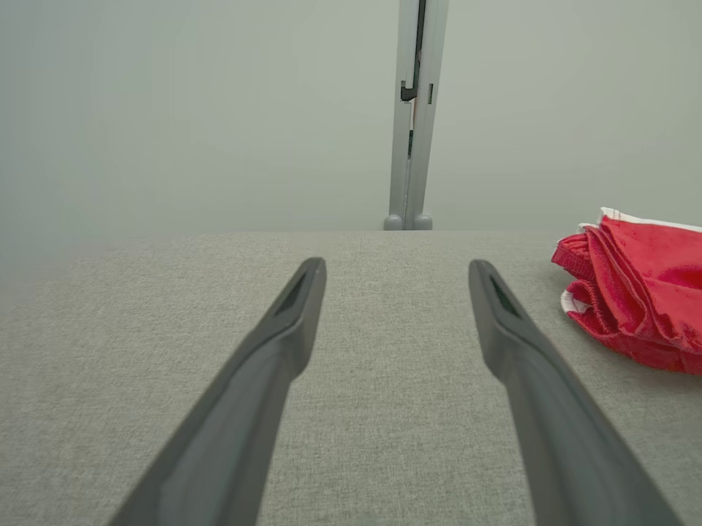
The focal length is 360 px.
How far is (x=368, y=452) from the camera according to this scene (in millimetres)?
197

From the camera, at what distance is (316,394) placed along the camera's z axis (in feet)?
0.75

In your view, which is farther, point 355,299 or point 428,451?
point 355,299

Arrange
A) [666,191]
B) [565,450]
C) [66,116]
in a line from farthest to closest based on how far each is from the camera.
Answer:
1. [666,191]
2. [66,116]
3. [565,450]

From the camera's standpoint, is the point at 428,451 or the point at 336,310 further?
the point at 336,310

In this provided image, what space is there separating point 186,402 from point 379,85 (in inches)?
23.01

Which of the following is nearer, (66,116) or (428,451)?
(428,451)

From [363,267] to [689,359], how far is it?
260mm

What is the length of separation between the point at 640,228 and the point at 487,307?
0.945 ft

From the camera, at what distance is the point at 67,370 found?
0.835 ft

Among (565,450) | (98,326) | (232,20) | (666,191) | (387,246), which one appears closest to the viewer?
(565,450)

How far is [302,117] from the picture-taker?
0.65 meters

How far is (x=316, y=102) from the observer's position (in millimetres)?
634

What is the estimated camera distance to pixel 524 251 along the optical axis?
37.8cm

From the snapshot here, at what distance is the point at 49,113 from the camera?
62.3 cm

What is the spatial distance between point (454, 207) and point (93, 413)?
68.4 centimetres

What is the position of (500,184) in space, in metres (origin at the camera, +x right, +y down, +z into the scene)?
(0.320, -0.169, 0.727)

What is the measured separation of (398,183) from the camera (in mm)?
721

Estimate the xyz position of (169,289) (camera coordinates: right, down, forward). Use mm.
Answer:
(-158, 23, 328)

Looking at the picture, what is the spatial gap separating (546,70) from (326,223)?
0.52 m

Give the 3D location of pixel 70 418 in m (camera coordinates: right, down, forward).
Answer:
(-0.166, 0.093, 0.223)

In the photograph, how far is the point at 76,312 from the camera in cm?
30.7

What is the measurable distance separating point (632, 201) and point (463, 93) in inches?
19.62
